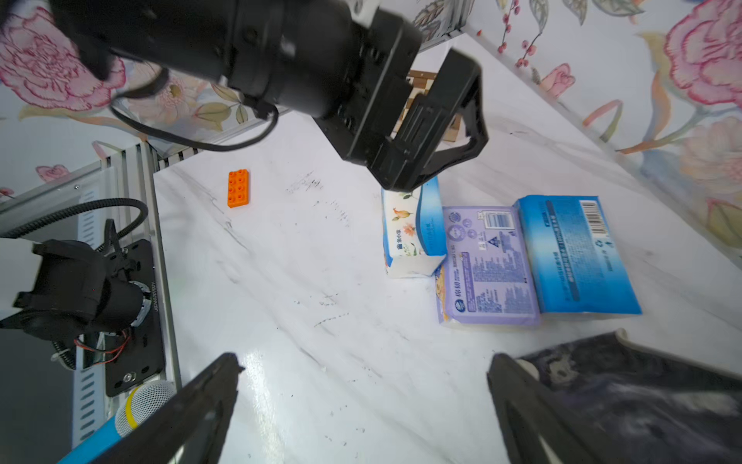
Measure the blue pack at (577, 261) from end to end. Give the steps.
True size: about 12.9 cm
Opposite edges: (561, 196), (591, 313)
Size in the image = sqrt((591 - 561)^2 + (313 - 196)^2) = 121 px
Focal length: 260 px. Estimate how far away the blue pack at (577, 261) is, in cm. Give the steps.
Distance from the camera = focal length * true size / size in the image = 260 * 12.9 / 121 = 27.7 cm
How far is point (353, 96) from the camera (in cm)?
13.5
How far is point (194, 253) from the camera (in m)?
0.41
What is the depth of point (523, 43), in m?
0.52
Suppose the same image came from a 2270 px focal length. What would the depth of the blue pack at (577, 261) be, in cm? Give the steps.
Distance from the camera = focal length * true size / size in the image = 2270 * 12.9 / 121 = 242.0 cm
